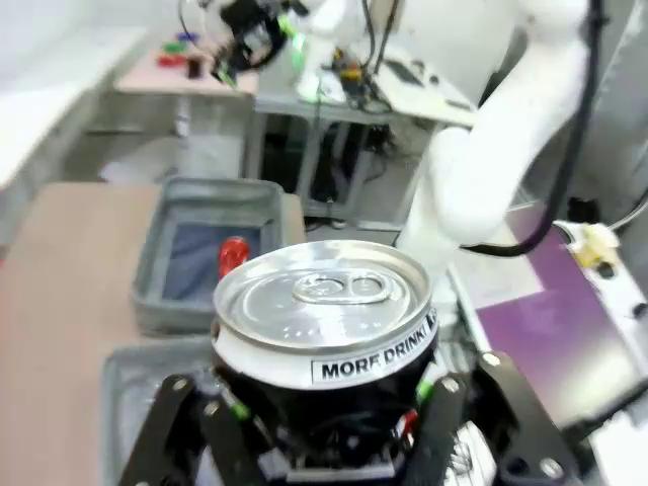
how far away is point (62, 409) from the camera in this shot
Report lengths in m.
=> 0.371 m.
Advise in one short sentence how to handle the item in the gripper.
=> Keep it upright and grip it firmly without squeezing hard enough to dent its thin metal sides.
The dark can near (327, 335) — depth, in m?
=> 0.091 m.
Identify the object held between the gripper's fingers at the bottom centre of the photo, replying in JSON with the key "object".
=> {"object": "drink can"}
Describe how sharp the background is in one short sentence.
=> The background is blurry, with little fine detail visible.
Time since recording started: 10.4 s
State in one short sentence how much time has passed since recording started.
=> 10.4 s have passed since recording started.
